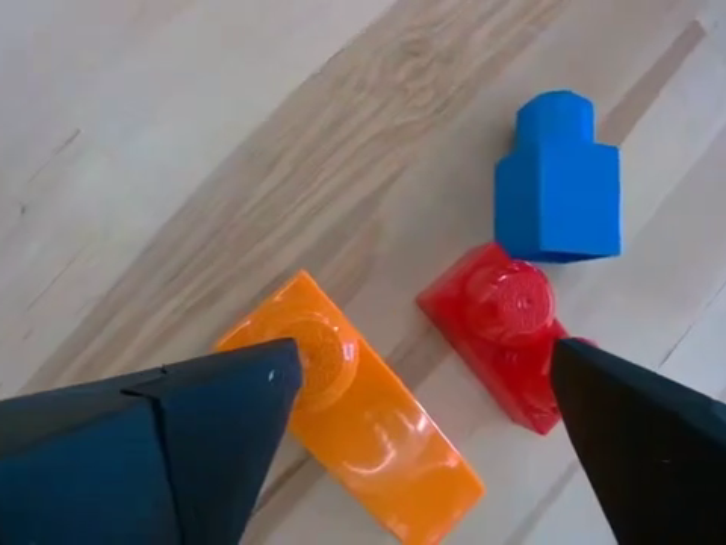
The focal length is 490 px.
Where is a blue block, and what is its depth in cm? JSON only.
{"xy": [558, 180], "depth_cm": 15.8}
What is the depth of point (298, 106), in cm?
16.4
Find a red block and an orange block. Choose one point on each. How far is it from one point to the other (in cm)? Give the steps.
Red block: at (505, 336), depth ≈ 15.0 cm
Orange block: at (353, 401), depth ≈ 13.4 cm
Offset in the image plane ≈ 4.9 cm
Depth offset = 15.0 − 13.4 = 1.6 cm
Total distance = √(offset in the image plane² + depth offset²) = √(4.9² + 1.6²) = 5.2 cm
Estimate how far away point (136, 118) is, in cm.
15.3
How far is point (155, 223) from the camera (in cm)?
15.4
